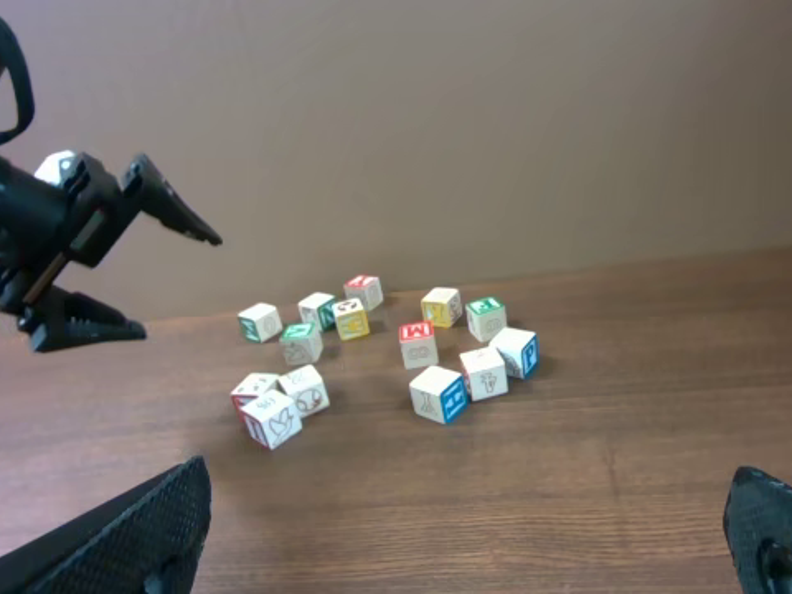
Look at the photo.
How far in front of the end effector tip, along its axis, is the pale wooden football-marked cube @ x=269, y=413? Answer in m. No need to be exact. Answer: About 0.26 m.
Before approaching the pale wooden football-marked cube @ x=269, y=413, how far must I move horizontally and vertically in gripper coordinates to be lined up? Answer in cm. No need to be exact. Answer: 15 cm left, then 18 cm down.
